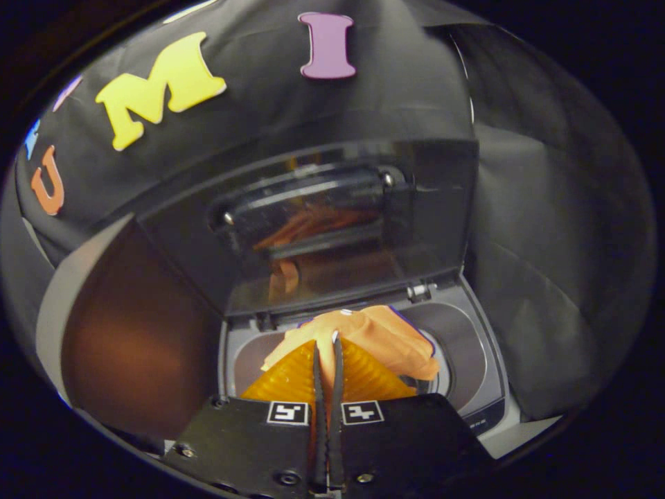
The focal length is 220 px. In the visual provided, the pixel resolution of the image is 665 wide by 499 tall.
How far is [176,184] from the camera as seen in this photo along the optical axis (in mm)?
481

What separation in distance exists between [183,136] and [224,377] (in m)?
0.606

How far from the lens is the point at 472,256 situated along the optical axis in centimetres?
63.9

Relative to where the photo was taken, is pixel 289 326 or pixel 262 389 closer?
pixel 262 389

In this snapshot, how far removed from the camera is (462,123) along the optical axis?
427 mm

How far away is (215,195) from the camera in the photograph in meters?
0.182

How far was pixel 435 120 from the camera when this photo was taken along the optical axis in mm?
448

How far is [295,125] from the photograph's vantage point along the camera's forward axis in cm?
46.9

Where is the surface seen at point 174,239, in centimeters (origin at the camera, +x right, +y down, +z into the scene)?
(-17.9, -1.4, 20.7)

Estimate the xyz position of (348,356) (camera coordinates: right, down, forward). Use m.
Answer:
(0.009, 0.069, 0.113)

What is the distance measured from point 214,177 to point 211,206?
419mm

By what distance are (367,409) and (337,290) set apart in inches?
8.99

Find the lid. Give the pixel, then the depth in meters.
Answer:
(324, 229), 0.227 meters

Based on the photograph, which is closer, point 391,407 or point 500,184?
point 391,407

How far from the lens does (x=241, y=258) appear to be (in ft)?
0.797

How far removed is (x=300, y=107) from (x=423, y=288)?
0.524 m

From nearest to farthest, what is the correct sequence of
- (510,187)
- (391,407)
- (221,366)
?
1. (391,407)
2. (221,366)
3. (510,187)

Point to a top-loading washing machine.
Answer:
(476, 360)

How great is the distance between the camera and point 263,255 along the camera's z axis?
243 mm
